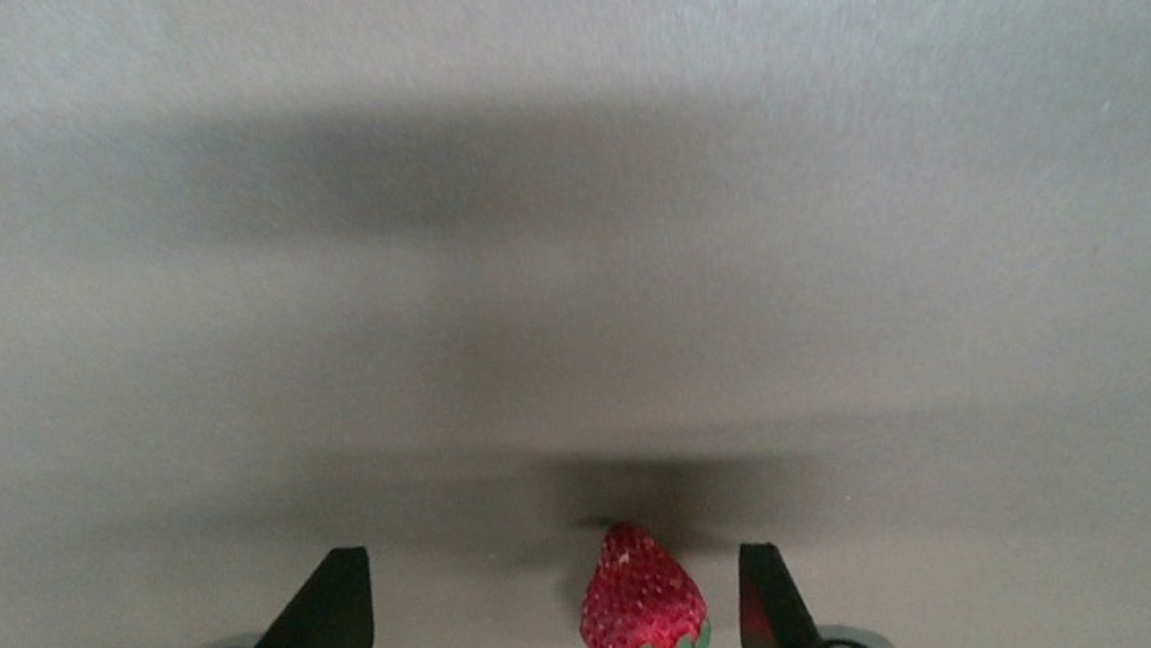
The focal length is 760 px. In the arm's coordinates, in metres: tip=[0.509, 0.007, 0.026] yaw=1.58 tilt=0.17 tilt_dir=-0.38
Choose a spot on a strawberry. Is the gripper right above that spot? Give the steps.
Strawberry: pixel (647, 629)
Going straight down, the gripper lands at: (567, 512)
Error right in the picture ≈ 0.020 m
Error up in the picture ≈ -0.010 m
Picture right, in the arm's axes = (cos(yaw), sin(yaw)) = (cos(1.58), sin(1.58)) = (-0.009, 1.000)
Picture up, in the arm's axes = (-sin(yaw), cos(yaw)) = (-1.000, -0.009)
Move = error right · picture right + error up · picture up = 0.020 · (-0.009, 1.000) + (-0.010) · (-1.000, -0.009) = (0.010, 0.020) m
New position = tip + move = (0.509, 0.007) + (0.010, 0.020) = (0.519, 0.027) m
Distance to move = √(0.010² + 0.020²) = 0.022 m
Lined up (within 0.02 m)? 0.022 ≥ 0.02, so no
